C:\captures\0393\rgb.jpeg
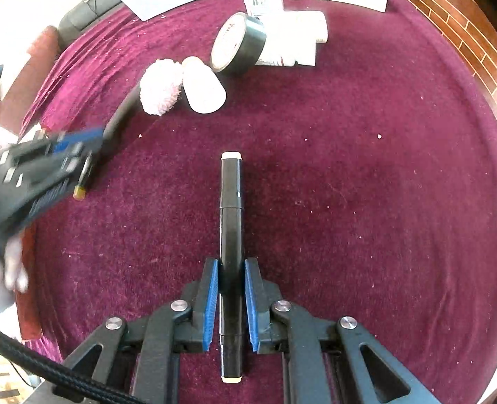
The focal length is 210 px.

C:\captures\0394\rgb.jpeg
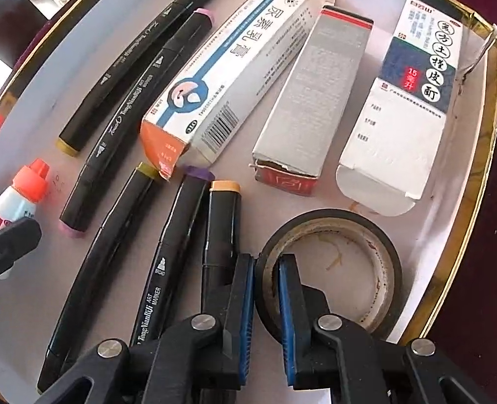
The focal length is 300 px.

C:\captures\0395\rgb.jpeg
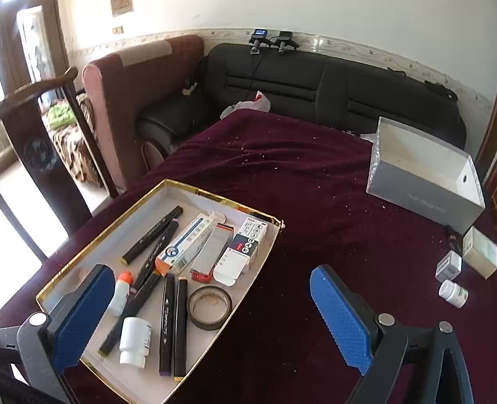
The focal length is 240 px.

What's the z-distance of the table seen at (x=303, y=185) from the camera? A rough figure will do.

Around 0.49 m

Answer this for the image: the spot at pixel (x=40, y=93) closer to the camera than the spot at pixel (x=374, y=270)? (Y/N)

N

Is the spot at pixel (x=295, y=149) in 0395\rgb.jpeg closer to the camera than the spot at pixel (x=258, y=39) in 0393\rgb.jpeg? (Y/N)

N

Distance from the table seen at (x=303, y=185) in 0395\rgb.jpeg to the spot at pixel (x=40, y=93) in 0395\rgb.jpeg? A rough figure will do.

Around 0.71 m

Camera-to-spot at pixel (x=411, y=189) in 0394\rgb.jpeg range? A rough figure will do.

Around 0.10 m

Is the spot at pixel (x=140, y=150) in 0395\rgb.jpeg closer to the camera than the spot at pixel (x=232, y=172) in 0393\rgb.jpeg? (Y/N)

N

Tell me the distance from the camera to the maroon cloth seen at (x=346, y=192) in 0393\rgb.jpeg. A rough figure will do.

Around 0.13 m

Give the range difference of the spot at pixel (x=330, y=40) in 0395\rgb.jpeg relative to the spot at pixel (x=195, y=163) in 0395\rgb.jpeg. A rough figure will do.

Around 0.72 m

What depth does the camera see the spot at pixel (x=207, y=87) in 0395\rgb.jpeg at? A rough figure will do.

Around 1.45 m

